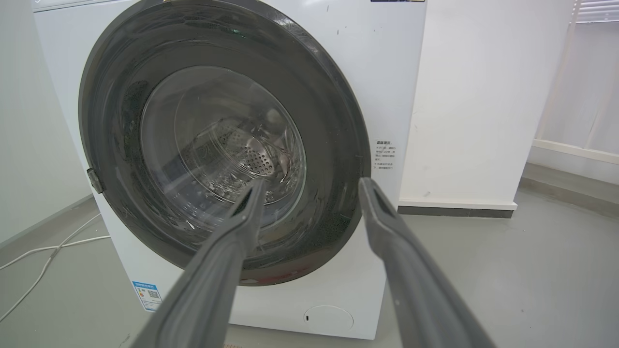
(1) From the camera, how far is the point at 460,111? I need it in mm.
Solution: About 759 millimeters from the camera.
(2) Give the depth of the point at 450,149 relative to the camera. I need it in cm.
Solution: That's 81.6 centimeters.
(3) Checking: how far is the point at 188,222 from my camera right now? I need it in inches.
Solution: It's roughly 18.7 inches from the lens.
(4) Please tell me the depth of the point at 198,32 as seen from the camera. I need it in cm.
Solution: 31.5 centimeters or so.
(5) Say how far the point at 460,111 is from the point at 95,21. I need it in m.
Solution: They're about 0.913 meters apart.
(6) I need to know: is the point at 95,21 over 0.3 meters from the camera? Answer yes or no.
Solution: yes
